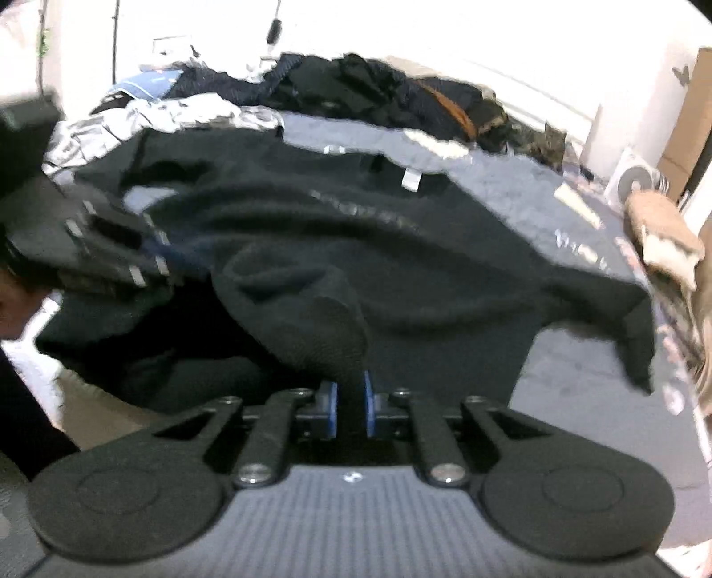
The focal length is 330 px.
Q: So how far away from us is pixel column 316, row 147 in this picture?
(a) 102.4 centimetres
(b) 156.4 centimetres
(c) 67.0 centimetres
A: c
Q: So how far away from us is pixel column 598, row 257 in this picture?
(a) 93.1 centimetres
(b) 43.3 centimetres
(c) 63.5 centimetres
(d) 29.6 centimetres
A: c
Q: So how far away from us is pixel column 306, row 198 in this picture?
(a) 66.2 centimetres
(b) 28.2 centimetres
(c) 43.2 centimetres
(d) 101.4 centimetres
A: c
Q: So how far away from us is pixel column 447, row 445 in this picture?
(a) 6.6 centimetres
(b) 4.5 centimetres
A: a
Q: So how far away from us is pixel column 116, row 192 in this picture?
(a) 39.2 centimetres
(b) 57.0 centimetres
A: a
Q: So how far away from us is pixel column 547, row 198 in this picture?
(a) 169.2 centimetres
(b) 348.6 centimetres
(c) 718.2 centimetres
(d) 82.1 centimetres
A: d
